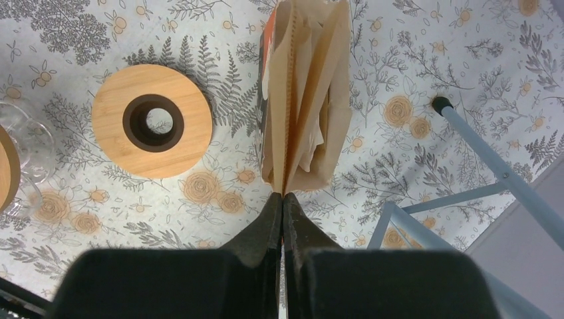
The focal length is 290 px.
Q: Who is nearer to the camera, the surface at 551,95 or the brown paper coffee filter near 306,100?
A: The brown paper coffee filter near 306,100.
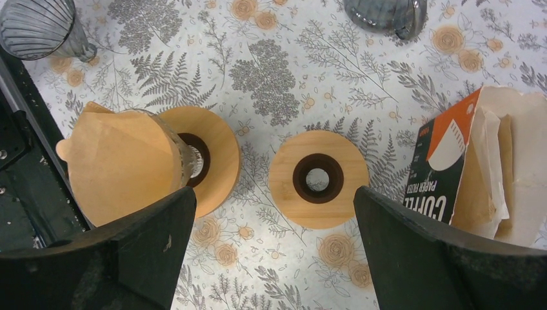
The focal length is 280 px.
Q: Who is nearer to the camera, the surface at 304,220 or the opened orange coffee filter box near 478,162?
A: The opened orange coffee filter box near 478,162.
